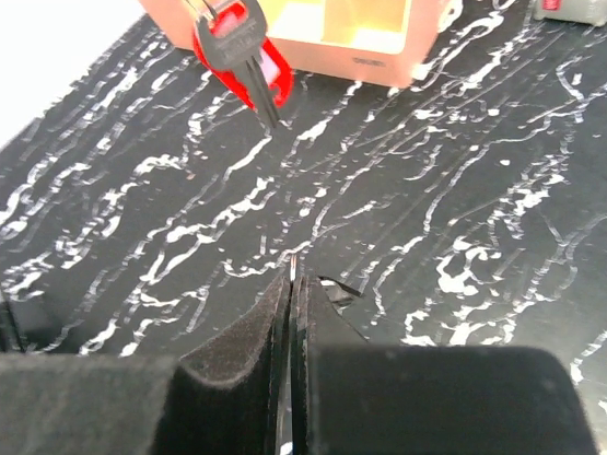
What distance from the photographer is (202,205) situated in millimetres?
415

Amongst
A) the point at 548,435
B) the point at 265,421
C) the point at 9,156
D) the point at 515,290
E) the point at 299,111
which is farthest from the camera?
the point at 9,156

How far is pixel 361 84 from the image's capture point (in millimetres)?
404

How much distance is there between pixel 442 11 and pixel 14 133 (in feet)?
1.89

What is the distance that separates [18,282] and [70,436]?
529 mm

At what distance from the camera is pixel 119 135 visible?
1.684 ft

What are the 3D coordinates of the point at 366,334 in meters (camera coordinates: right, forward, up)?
(0.045, 0.302, -0.075)

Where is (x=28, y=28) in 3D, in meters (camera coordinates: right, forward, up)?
(-0.355, 0.566, 0.256)

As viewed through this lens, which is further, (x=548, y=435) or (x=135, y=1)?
(x=135, y=1)

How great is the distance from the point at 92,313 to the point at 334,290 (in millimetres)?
240

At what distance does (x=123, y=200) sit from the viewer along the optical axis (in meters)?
0.46

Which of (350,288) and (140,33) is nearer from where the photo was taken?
(350,288)

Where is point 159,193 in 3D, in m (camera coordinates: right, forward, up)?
(-0.147, 0.445, 0.035)

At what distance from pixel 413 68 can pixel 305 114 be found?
107mm

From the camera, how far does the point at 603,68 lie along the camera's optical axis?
0.32 m

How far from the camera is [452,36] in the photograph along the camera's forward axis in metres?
0.39

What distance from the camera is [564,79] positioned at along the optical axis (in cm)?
32.8

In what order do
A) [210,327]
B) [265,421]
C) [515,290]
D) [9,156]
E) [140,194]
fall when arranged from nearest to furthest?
[265,421], [515,290], [210,327], [140,194], [9,156]

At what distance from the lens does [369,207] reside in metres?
0.34

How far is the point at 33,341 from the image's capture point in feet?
1.38

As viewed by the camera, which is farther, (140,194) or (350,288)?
(140,194)

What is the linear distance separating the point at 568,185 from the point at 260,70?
25.1 cm

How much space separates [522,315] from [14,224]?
1.792 ft
